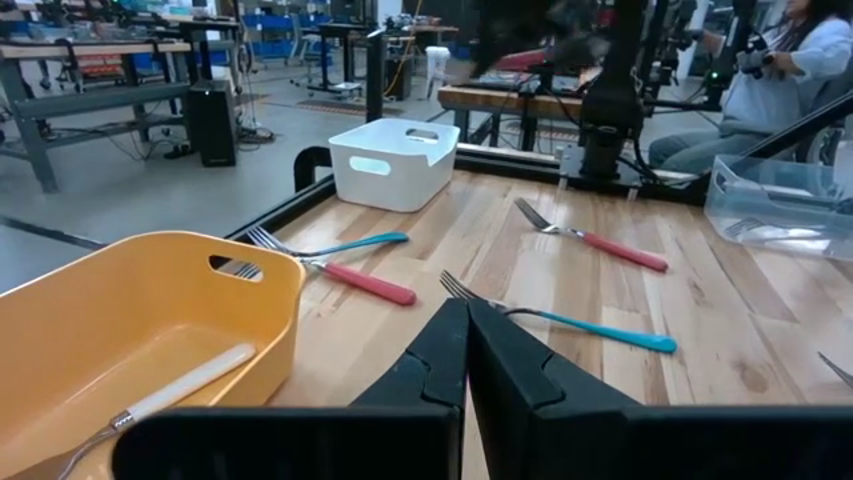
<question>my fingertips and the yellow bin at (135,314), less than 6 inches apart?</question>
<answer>No</answer>
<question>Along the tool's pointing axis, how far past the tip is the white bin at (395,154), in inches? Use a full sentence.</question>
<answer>Along where the gripper points, the separation between its tips and the white bin at (395,154) is 17.2 inches.</answer>
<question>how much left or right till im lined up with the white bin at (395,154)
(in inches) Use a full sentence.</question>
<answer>The sideways correction needed to align the end effector with the white bin at (395,154) is 2.1 inches left.</answer>
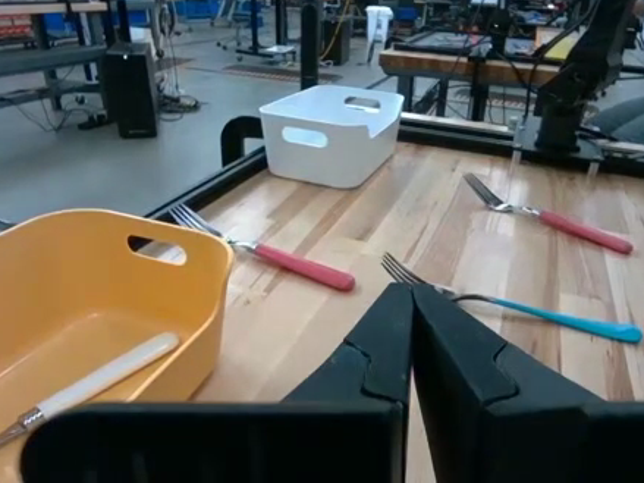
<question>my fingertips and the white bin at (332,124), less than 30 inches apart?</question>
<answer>Yes</answer>
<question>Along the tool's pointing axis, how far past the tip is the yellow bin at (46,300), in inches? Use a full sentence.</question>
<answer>Along where the gripper points, the separation between its tips and the yellow bin at (46,300) is 6.8 inches.</answer>
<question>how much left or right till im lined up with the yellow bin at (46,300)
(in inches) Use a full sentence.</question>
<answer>The sideways correction needed to align the end effector with the yellow bin at (46,300) is 8.7 inches left.</answer>
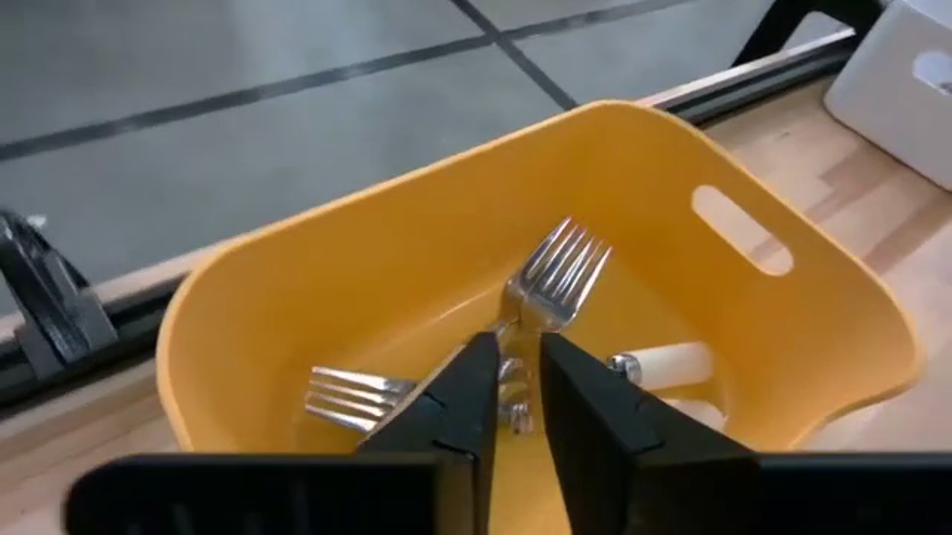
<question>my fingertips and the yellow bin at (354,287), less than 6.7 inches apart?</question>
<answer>Yes</answer>
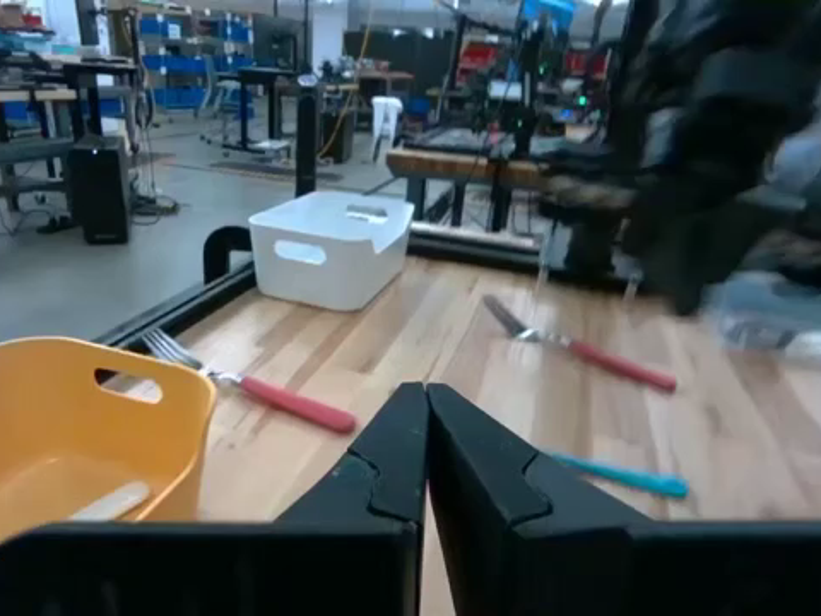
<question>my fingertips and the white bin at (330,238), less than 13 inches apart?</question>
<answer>No</answer>
